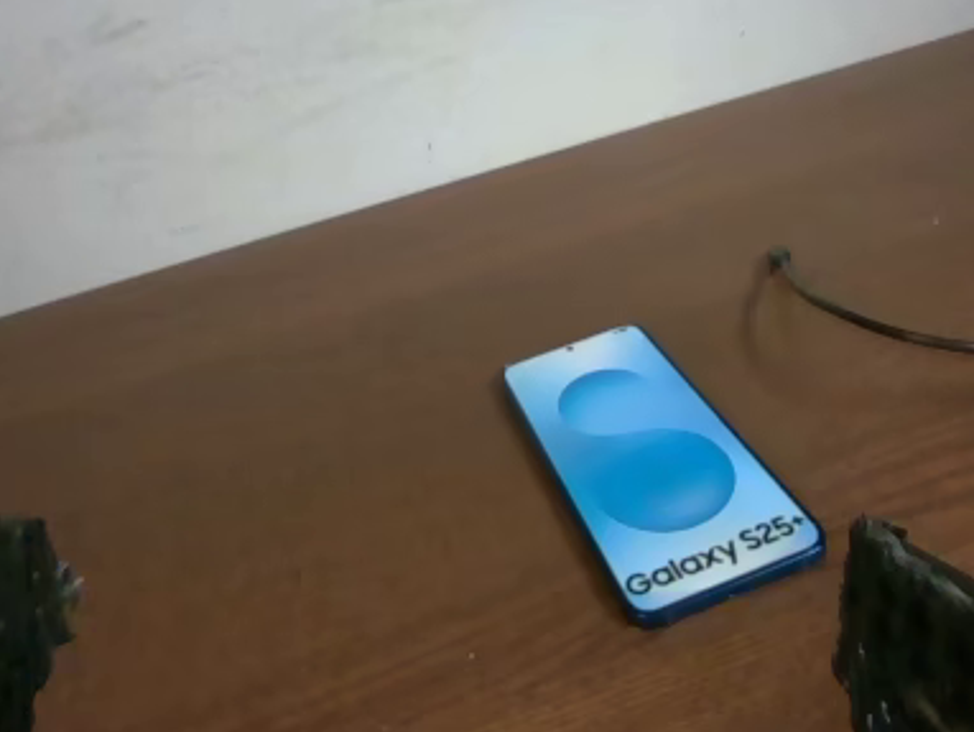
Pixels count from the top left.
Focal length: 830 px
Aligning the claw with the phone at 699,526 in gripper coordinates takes 8.6 cm right and 14.2 cm down.
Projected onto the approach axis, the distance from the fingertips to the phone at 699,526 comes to 16.0 cm.
